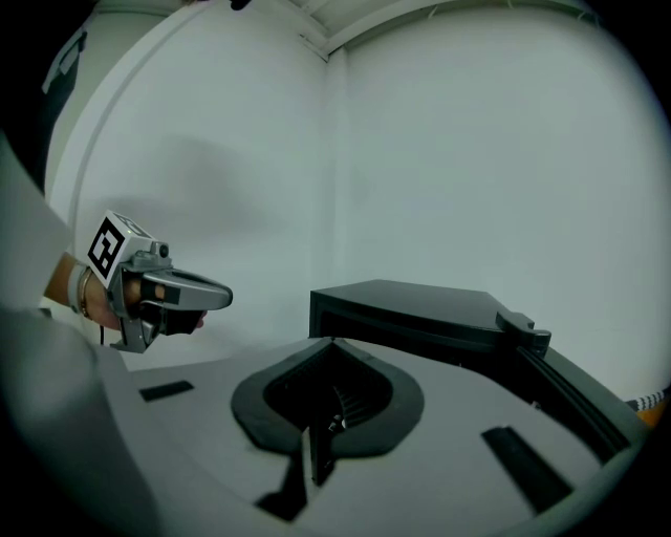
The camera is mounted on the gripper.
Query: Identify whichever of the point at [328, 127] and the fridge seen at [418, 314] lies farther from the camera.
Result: The point at [328, 127] is the more distant one.
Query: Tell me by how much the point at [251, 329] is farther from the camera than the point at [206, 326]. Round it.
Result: About 13 centimetres.
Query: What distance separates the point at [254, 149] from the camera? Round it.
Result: The depth is 51 centimetres.
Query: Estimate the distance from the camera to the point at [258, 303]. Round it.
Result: It's roughly 59 centimetres from the lens.
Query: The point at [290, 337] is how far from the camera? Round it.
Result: The camera is 70 centimetres from the point at [290, 337].
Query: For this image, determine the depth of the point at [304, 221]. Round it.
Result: 73 centimetres, roughly.
